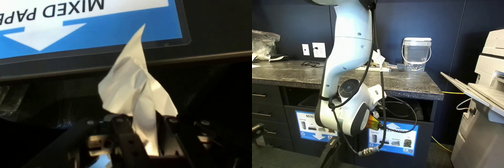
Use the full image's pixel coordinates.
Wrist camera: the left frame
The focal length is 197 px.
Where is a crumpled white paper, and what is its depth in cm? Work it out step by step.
Position in the image: (133, 90)
Edge pixels: (103, 107), (161, 85)
Apparent span = √((161 − 103)² + (107 − 85)²) = 62 px
Actual span ≈ 4.9 cm
Depth = focal length × actual span / apparent span = 197 × 4.9 / 62 = 15.6 cm
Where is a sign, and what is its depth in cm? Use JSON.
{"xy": [44, 13], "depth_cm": 22.2}
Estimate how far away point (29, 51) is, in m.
0.21
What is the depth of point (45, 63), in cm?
19.8
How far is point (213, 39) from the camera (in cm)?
17.3
